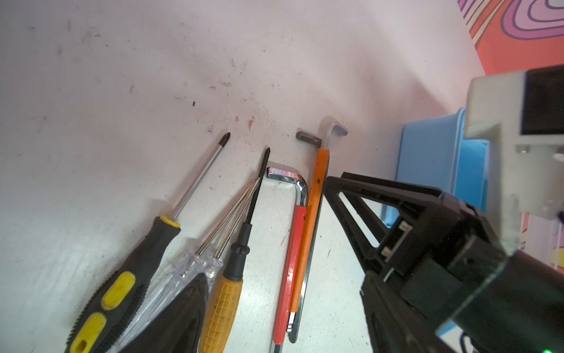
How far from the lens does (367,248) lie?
143mm

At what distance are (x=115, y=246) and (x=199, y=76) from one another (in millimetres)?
126

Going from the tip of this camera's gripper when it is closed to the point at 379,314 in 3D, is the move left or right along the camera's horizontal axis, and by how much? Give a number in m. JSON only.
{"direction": "right", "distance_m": 0.039}

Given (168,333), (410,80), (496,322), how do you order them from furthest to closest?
(410,80) → (496,322) → (168,333)

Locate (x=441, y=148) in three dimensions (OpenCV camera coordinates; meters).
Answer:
(0.198, -0.030, 0.248)

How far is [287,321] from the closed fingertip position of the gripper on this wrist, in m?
0.14

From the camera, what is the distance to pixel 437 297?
99 mm

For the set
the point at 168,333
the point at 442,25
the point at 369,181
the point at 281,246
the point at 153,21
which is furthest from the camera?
the point at 442,25

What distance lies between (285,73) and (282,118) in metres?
0.04

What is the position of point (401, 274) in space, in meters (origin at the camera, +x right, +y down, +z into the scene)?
(0.073, 0.058, 0.122)

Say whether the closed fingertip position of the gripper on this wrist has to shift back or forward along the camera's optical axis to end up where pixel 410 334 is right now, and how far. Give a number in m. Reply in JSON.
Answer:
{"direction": "back", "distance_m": 0.033}

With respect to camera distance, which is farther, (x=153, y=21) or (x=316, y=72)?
(x=316, y=72)

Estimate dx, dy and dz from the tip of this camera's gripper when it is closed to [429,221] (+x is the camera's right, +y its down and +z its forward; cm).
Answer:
(8.3, -2.5, 1.8)

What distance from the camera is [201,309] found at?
0.09 m

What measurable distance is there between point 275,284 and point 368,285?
0.13 m

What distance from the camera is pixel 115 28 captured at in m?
0.12

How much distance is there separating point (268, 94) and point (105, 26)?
0.378 feet

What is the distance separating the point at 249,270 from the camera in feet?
0.60

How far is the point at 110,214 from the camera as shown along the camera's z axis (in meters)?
0.13

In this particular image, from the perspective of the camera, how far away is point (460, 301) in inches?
3.67

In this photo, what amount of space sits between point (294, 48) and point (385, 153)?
18.2cm

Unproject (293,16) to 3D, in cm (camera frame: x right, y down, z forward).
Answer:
(0.9, -14.2, 19.2)

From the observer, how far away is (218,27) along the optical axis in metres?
0.16

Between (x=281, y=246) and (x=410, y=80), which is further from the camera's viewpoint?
(x=410, y=80)

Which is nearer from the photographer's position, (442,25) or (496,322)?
(496,322)

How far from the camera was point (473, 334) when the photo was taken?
11.3 centimetres

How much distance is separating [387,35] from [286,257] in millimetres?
299
